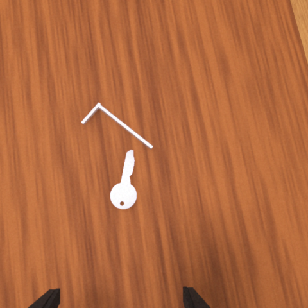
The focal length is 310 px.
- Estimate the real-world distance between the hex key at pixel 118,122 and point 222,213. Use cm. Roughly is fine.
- 12 cm
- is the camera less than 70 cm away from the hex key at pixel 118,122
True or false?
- true
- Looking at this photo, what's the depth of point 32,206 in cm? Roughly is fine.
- 26 cm
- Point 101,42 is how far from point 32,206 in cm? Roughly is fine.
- 16 cm
